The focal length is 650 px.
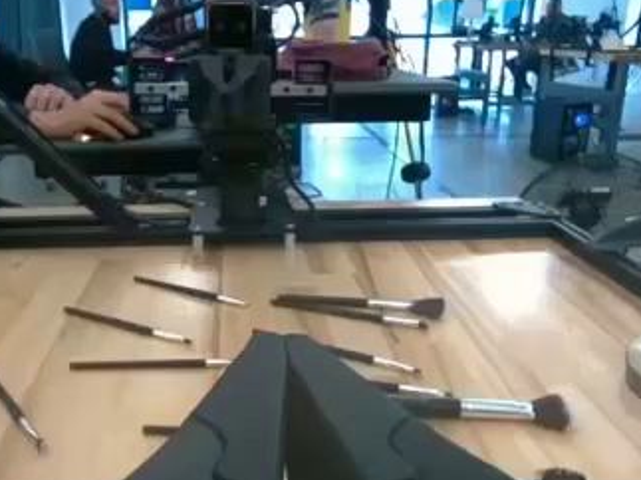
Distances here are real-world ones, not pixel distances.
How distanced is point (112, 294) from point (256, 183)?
231 millimetres

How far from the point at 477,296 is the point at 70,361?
371 mm

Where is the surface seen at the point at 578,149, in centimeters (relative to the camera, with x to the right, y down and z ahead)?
(159.3, -56.7, 433.4)

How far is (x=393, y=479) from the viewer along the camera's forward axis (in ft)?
0.20

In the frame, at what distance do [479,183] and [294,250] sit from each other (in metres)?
3.19

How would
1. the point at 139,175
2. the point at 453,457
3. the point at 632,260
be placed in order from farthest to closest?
the point at 139,175, the point at 632,260, the point at 453,457

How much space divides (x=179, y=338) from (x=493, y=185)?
3.39 metres

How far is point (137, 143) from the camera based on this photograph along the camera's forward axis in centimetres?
100.2

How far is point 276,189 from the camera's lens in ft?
2.61

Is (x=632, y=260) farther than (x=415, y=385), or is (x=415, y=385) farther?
(x=632, y=260)

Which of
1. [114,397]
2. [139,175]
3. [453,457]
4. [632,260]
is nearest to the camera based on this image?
[453,457]

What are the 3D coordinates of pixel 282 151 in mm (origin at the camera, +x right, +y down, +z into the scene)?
(-47, -103, 757)

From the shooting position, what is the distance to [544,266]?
2.311ft

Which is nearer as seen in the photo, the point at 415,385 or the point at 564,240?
the point at 415,385

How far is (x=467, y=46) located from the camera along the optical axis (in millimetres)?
4944

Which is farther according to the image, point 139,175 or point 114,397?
point 139,175

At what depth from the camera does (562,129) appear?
171.15 inches

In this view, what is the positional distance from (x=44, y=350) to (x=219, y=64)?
28.1 centimetres

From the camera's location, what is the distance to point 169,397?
43.9 centimetres

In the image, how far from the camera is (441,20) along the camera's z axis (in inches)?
193.79

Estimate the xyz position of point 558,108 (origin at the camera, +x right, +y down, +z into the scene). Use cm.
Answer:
(149.7, -84.5, 440.4)

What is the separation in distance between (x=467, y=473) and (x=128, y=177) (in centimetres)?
100.9

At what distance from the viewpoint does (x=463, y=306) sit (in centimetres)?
60.6
